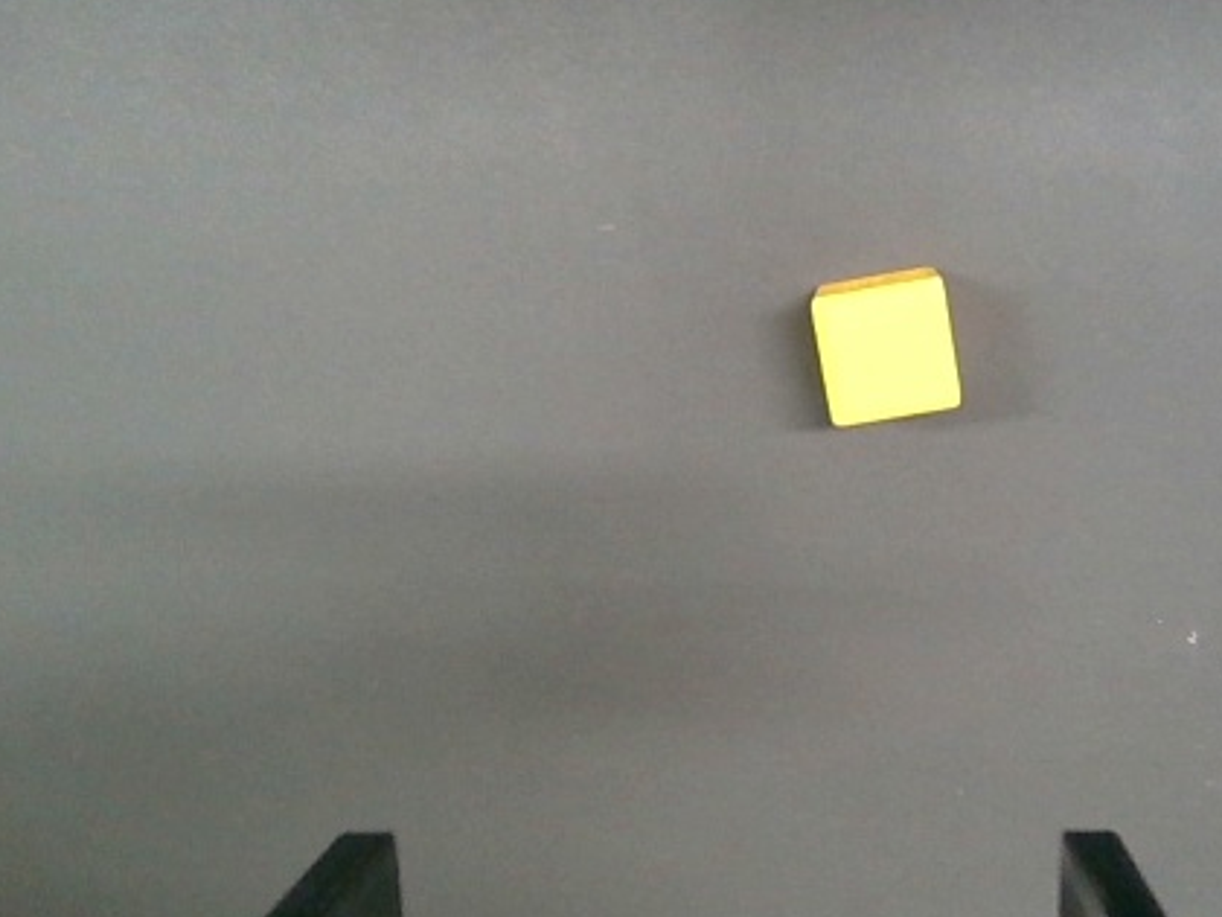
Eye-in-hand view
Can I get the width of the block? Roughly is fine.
Approximately 2 in
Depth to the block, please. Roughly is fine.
Approximately 16 in
